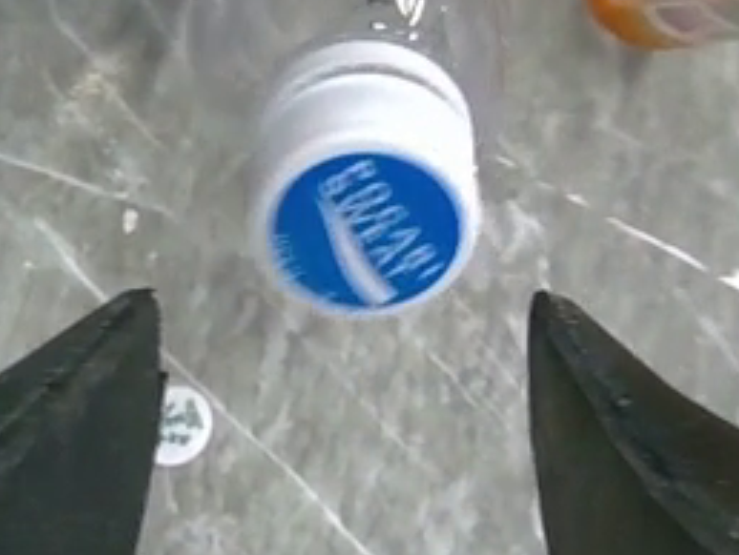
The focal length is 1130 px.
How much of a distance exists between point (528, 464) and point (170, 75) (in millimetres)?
227

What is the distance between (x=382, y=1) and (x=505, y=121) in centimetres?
30.6

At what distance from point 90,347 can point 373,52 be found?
0.213 feet

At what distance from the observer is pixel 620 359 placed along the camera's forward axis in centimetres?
11.6

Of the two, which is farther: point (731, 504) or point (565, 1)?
point (565, 1)

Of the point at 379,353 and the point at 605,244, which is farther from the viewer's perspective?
the point at 605,244

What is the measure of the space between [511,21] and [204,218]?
154 mm

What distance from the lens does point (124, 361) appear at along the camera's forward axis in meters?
0.131

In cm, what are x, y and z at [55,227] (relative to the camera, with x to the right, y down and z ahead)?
(-10.9, -1.8, 39.2)

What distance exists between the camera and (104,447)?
124mm

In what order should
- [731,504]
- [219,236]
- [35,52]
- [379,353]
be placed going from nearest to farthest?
1. [731,504]
2. [35,52]
3. [219,236]
4. [379,353]

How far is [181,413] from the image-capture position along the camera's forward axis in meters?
0.411

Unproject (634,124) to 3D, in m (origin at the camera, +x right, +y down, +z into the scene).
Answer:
(0.118, -0.069, 0.498)

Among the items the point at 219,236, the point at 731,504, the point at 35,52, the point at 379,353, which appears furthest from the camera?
the point at 379,353

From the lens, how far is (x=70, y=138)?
15.34 inches

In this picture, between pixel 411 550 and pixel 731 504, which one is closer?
pixel 731 504

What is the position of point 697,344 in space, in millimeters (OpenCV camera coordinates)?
(153, 31, 529)

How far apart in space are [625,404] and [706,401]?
1.494ft

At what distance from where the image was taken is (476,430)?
18.88 inches

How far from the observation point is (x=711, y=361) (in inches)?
21.06

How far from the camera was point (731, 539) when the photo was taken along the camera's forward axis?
2.85 inches

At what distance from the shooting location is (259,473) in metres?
0.438

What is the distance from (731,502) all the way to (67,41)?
34.5 cm
